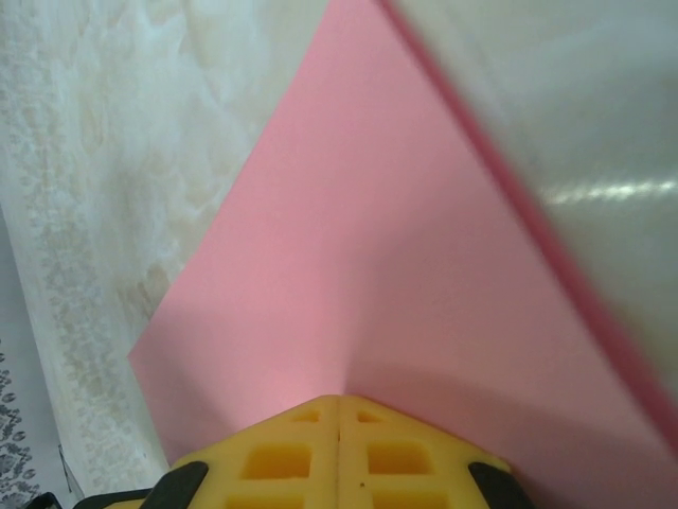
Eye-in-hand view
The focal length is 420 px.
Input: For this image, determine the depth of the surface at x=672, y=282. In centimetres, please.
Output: 4.7 centimetres
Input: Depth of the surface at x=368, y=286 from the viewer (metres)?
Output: 0.080 metres
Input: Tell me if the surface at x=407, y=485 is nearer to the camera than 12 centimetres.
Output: yep
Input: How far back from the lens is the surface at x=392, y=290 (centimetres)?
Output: 7.5 centimetres
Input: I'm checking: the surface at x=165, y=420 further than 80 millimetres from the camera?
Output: yep
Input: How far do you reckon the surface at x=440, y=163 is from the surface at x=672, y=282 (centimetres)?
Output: 3.3 centimetres
